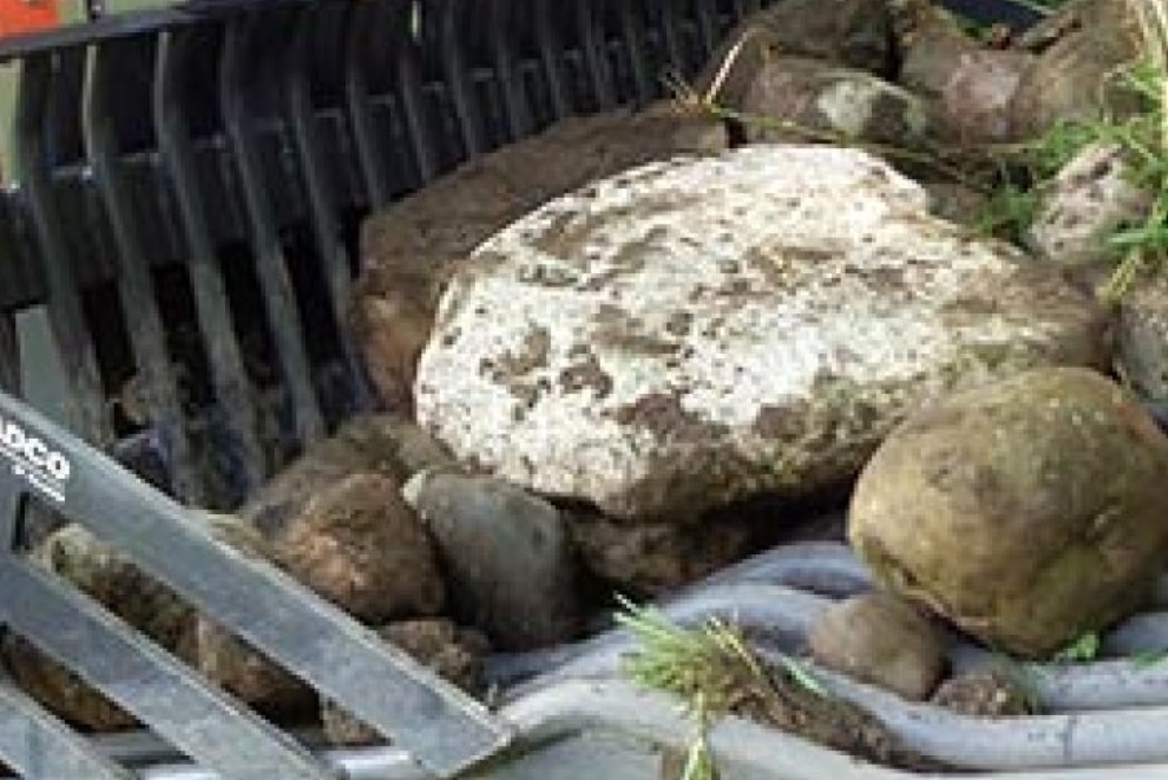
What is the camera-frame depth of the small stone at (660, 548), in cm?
249.6
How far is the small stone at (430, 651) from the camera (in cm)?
227.0
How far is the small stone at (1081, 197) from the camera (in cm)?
288.5
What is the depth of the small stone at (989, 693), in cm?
200.2
